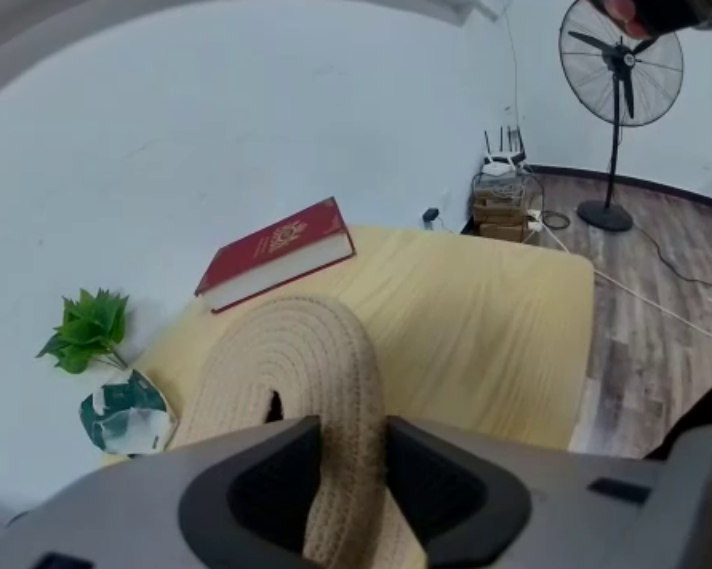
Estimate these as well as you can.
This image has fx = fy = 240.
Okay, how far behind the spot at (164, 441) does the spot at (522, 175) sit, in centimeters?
Approx. 103 centimetres

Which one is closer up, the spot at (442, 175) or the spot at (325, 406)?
The spot at (325, 406)

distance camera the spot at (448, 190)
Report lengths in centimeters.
Approx. 123 centimetres

